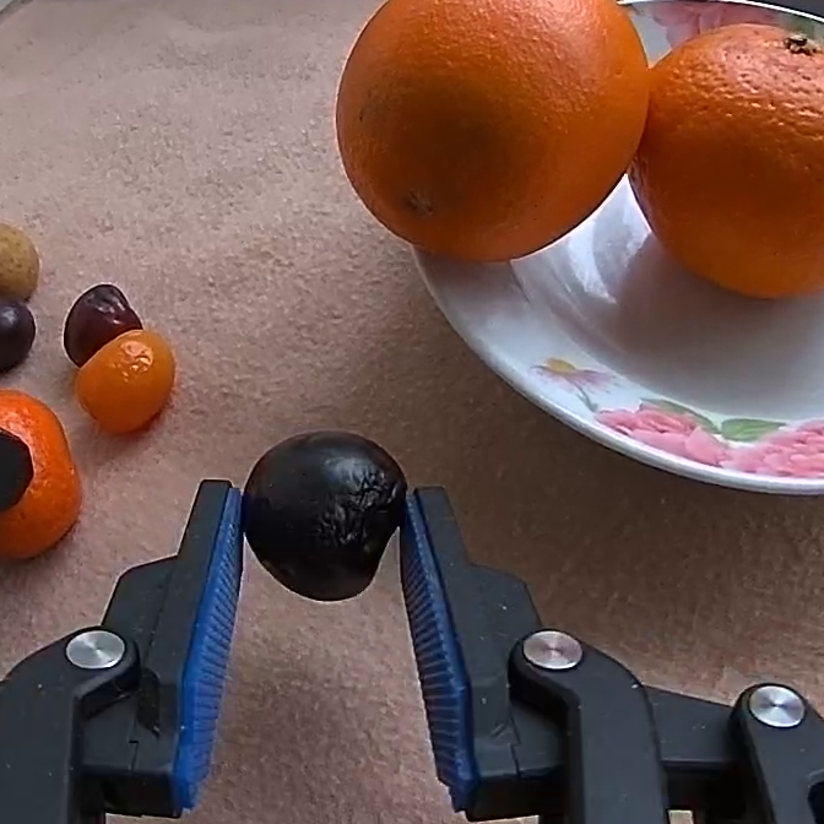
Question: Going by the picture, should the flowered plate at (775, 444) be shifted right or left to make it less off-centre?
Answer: Left.

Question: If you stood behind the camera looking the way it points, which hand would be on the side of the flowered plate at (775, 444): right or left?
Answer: Right.

